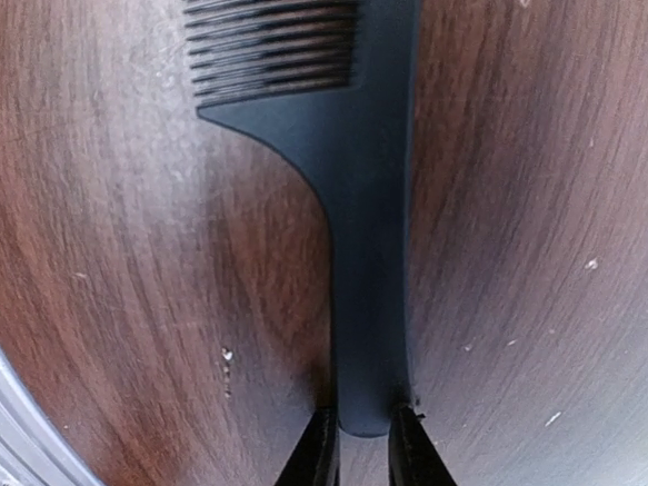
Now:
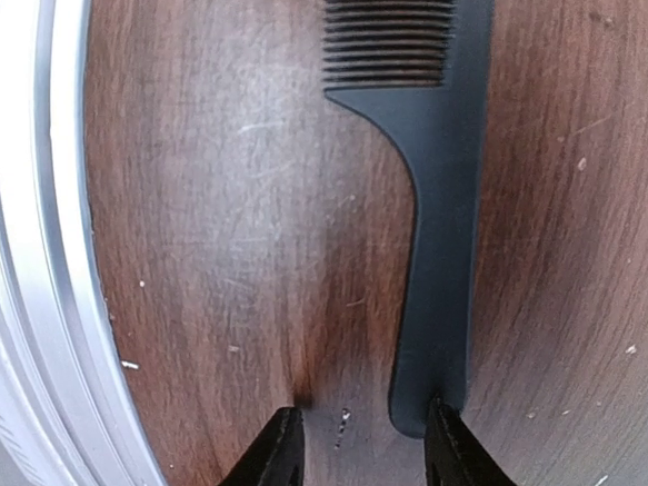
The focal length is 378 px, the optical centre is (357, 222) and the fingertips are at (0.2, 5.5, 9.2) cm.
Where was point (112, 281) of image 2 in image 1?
out of view
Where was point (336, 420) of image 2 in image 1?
[218, 363]
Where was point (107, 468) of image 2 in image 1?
[20, 446]
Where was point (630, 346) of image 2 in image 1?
[591, 260]
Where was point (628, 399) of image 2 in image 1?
[586, 326]
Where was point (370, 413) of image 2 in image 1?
[257, 350]
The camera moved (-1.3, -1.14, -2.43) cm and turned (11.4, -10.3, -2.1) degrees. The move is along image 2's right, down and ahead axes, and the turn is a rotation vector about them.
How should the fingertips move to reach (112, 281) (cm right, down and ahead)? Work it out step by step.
Same point in image 1: out of view, so can't triangulate
Depth by eye: about 8.8 cm
Right of the camera: about -6.8 cm
Down from the camera: about 1.6 cm
From the fingertips = (right, down, depth) - fingertips = (-6.8, 1.6, 8.8) - (0.2, 5.5, 9.2) = (-7.0, -3.9, -0.4) cm
Would the fingertips close on that exact spot? no
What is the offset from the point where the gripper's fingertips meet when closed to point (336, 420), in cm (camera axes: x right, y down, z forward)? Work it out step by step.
Same point in image 1: (218, 363)
Lens distortion: too large to triangulate
Depth by eye: about 9.8 cm
Right of the camera: about -0.6 cm
Down from the camera: about 5.7 cm
From the fingertips = (right, down, depth) - fingertips = (-0.6, 5.7, 9.8) - (0.2, 5.5, 9.2) = (-0.8, 0.2, 0.6) cm
Would the fingertips close on that exact spot? yes
